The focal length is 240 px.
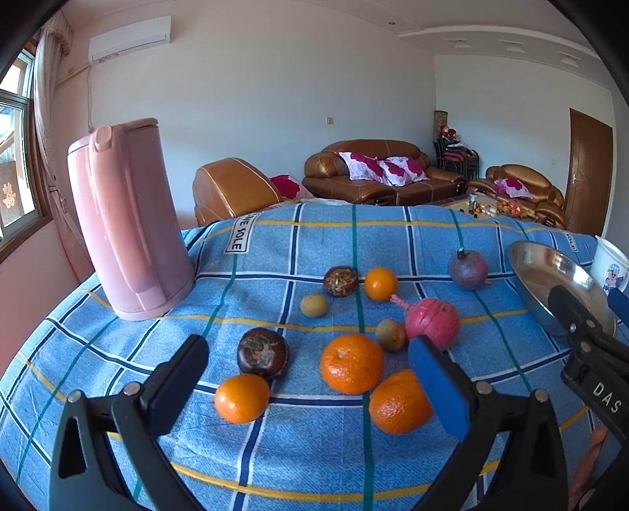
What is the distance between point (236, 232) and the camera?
0.329 m

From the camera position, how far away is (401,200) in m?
2.105

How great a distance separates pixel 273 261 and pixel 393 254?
0.509 ft

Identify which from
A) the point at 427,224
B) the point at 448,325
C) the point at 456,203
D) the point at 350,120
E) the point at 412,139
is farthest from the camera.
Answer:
the point at 412,139

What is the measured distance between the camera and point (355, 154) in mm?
2283

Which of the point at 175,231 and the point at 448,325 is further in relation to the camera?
the point at 175,231

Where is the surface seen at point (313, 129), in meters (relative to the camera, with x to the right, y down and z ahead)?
(0.068, -1.564, 2.383)

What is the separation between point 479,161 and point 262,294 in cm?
447.3

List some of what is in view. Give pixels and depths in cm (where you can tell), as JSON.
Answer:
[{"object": "steel bowl", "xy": [550, 275]}, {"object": "blue checked cloth", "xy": [275, 452], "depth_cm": 12.4}, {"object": "pink fruit", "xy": [433, 322], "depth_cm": 16.9}, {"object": "white cartoon mug", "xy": [607, 263]}, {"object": "pink kettle", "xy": [126, 220], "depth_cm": 15.2}]

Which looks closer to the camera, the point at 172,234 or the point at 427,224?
the point at 172,234

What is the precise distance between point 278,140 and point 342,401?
255.5 centimetres

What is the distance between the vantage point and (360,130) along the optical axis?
8.823ft

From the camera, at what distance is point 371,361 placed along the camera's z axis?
0.499 feet

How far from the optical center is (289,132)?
2.267 metres

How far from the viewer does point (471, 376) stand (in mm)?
154

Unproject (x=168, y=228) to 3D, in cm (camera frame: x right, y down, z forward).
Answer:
(-16.6, -4.8, 25.1)

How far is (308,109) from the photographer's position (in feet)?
7.360

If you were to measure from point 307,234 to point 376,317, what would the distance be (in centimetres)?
14.2
